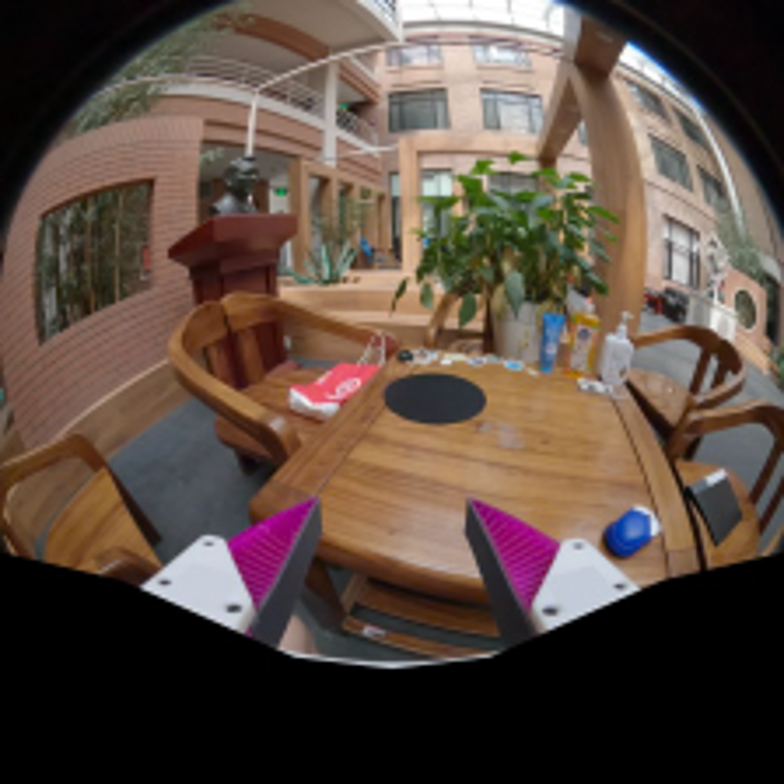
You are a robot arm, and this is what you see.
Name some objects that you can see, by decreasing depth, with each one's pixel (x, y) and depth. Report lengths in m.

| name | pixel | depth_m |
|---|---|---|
| wooden chair | [477, 344] | 1.529 |
| red wooden pedestal | [222, 257] | 1.274 |
| bust sculpture | [239, 176] | 1.193 |
| wooden chair | [260, 302] | 1.102 |
| red paper bag | [337, 386] | 0.989 |
| blue tube | [551, 320] | 0.696 |
| yellow bottle | [582, 355] | 0.681 |
| black round mat | [418, 397] | 0.643 |
| white pump bottle | [617, 355] | 0.641 |

